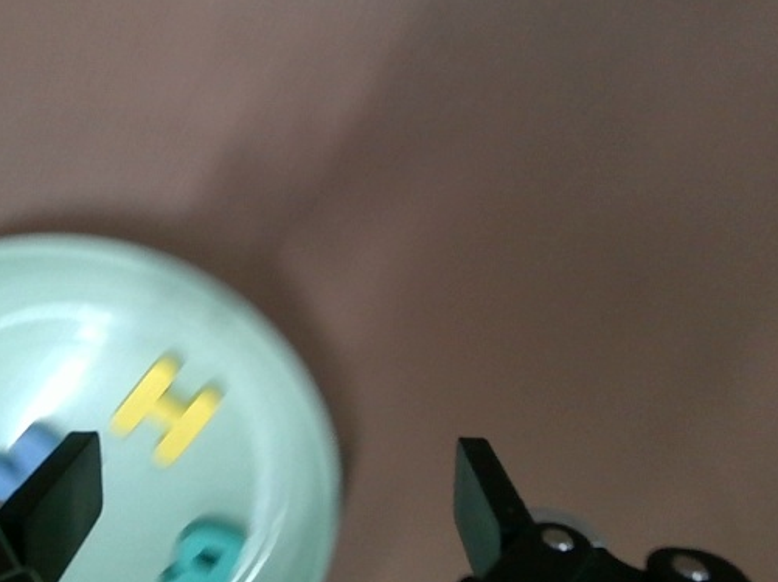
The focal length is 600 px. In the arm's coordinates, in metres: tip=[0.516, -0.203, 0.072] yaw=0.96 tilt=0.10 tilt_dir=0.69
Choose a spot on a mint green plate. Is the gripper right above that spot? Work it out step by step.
Mint green plate: at (8, 334)
Spot straight below the gripper: (276, 389)
Gap right in the picture ≈ -0.099 m
Gap up in the picture ≈ 0.022 m
Picture right, in the arm's axes = (cos(yaw), sin(yaw)) = (cos(0.96), sin(0.96)) = (0.574, 0.819)
Picture up, in the arm's axes = (-sin(yaw), cos(yaw)) = (-0.819, 0.574)
Move = gap right × picture right + gap up × picture up = -0.099 × (0.574, 0.819) + 0.022 × (-0.819, 0.574) = (-0.075, -0.068) m
Target = tip + move = (0.516, -0.203) + (-0.075, -0.068) = (0.441, -0.271) m
Distance to move = √((-0.075)² + (-0.068)²) = 0.101 m
Lined up (within 0.02 m)? 0.101 ≥ 0.02, so no
